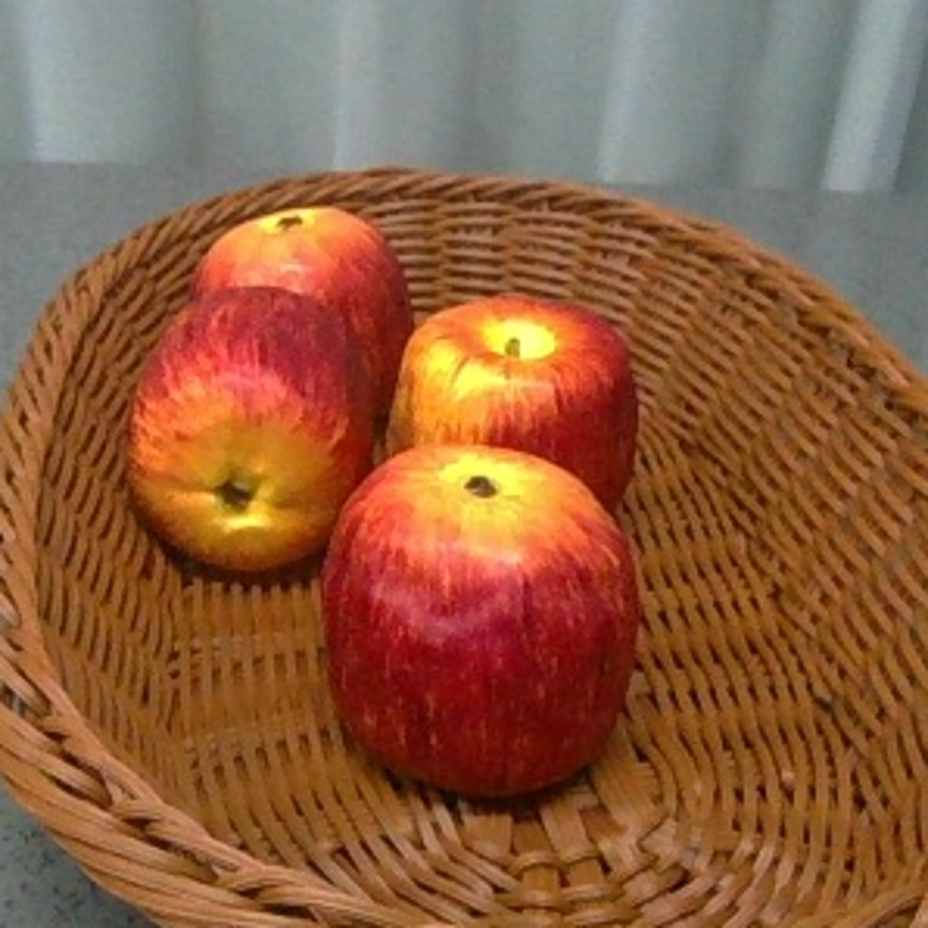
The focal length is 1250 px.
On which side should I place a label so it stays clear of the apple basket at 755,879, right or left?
Left.
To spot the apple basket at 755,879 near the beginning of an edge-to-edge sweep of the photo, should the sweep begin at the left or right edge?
Right.
